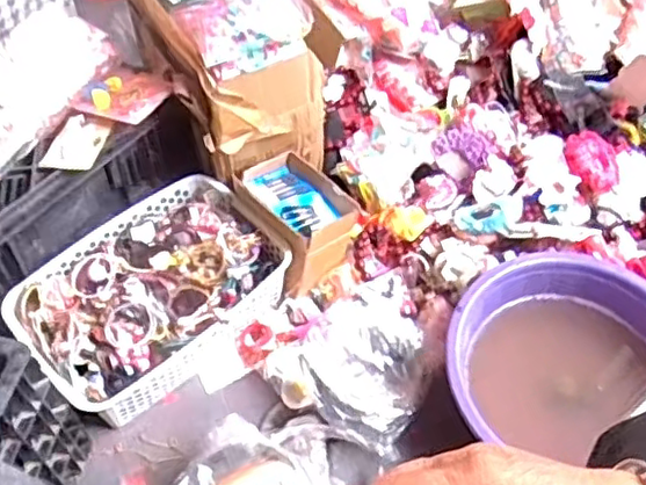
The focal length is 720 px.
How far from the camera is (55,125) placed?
0.84m

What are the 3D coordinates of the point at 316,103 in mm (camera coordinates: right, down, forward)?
(-8, -171, 895)

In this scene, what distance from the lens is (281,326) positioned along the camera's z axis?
2.995 ft

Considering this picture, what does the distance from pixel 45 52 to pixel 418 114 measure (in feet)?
1.84

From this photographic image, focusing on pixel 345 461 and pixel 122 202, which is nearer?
pixel 345 461

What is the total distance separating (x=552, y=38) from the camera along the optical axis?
1.16m

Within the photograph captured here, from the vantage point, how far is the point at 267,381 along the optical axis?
86.6 cm

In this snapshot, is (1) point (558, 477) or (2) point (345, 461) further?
(2) point (345, 461)

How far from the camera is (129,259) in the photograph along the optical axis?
2.800ft

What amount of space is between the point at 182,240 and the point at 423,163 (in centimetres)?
36.3

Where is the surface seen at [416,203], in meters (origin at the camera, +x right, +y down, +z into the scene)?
(0.133, -0.055, 1.017)

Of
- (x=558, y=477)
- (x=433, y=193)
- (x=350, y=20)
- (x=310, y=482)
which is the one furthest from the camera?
(x=350, y=20)

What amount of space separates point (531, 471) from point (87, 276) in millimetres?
649

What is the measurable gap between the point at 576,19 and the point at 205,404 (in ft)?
2.79

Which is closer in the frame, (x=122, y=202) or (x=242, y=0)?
(x=242, y=0)

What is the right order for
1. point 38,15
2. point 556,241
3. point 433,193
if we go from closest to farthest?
1. point 38,15
2. point 556,241
3. point 433,193

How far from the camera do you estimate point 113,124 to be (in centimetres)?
87.2

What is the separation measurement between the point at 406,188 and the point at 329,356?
11.43 inches

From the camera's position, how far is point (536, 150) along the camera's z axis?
1043mm

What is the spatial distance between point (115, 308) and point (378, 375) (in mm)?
307

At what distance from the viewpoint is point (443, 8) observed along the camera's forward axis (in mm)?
1218

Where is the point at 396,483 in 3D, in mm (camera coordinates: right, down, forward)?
(31, 101, 302)

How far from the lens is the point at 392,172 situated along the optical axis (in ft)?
3.29
